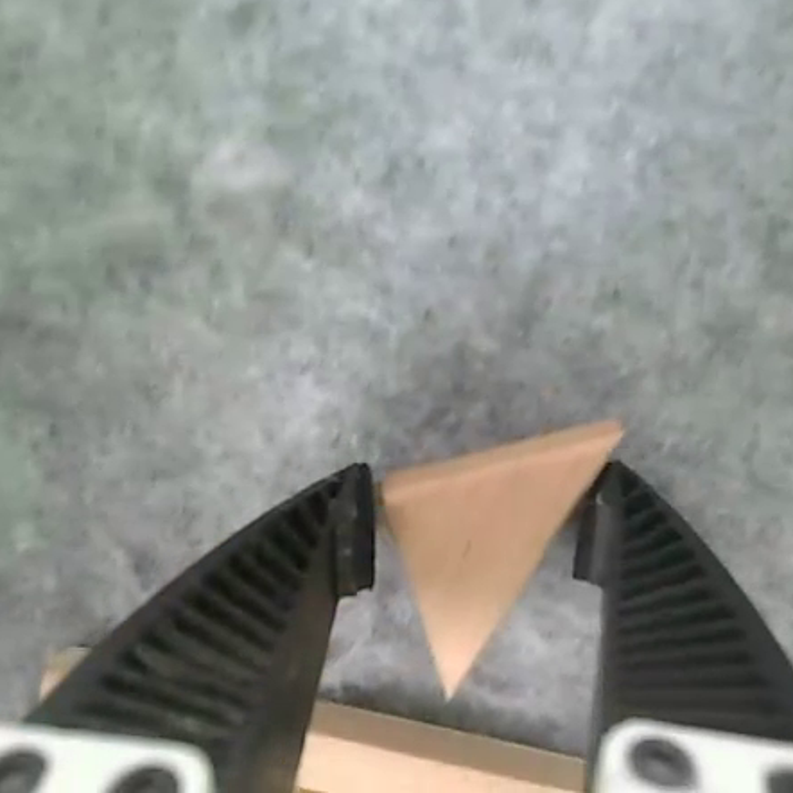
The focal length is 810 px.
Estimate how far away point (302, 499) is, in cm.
11.1
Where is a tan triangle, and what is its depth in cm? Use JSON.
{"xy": [478, 533], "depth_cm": 11.6}
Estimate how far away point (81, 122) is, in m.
0.117
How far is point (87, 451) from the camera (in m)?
0.125
